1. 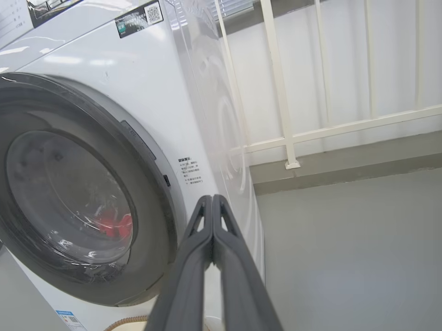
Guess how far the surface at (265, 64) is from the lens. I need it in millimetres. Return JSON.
{"value_mm": 1211}
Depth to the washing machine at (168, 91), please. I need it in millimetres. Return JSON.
{"value_mm": 312}
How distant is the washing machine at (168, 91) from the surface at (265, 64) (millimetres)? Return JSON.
{"value_mm": 1031}
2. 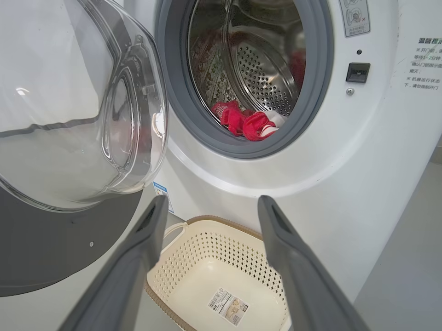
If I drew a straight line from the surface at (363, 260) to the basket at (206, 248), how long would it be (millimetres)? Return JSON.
{"value_mm": 346}
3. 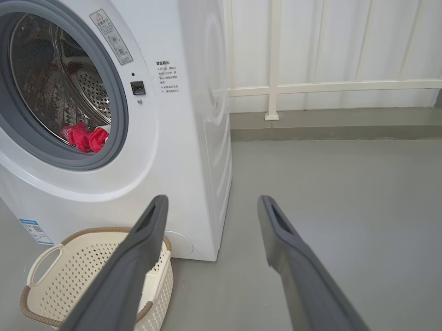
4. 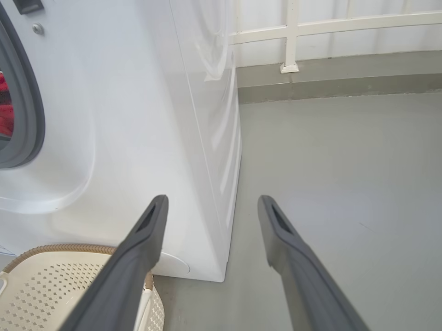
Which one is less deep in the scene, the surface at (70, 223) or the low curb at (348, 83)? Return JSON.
{"value": "surface at (70, 223)"}
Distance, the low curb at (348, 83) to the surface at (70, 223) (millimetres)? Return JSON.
{"value_mm": 1013}
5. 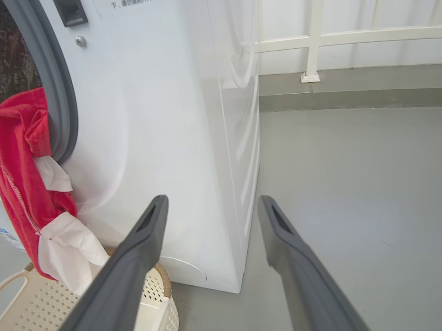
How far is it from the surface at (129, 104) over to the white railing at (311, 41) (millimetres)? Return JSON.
{"value_mm": 970}
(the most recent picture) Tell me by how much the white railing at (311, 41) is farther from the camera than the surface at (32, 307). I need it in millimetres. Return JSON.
{"value_mm": 592}
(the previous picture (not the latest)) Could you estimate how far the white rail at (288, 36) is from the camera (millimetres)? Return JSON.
{"value_mm": 956}
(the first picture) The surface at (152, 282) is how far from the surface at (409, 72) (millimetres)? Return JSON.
{"value_mm": 1367}
